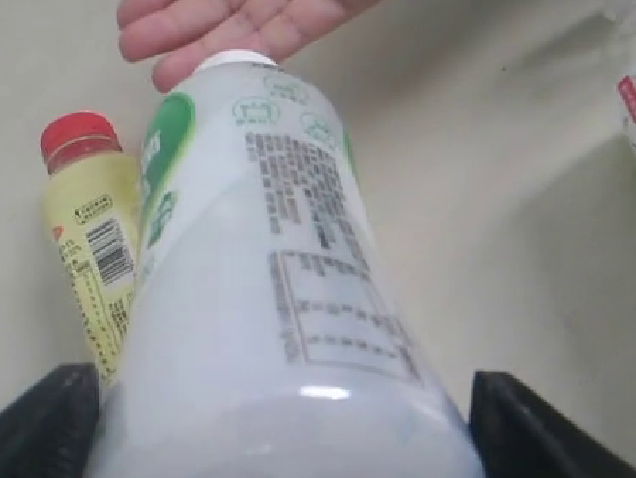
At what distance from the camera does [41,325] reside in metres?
0.406

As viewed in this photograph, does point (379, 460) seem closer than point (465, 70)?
Yes

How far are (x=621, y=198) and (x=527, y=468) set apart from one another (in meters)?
0.224

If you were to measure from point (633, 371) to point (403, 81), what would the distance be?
0.164 m

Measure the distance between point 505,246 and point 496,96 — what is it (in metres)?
0.069

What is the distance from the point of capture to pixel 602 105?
11.95 inches

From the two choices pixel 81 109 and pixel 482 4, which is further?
pixel 81 109

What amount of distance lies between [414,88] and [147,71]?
0.544ft

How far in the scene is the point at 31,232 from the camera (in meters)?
0.423

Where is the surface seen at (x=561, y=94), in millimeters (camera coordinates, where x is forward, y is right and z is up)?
(311, 106, 63)

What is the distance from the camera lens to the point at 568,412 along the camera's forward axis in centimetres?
28.9

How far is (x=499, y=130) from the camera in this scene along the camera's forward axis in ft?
1.047

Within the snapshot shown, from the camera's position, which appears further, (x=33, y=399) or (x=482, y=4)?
(x=482, y=4)

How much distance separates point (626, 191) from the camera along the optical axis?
0.294 meters

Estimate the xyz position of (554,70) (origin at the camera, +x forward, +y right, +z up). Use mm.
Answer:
(314, 104, 74)

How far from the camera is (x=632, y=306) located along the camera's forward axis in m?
0.286

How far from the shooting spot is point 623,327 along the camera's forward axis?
0.286 meters

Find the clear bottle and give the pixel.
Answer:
(257, 282)
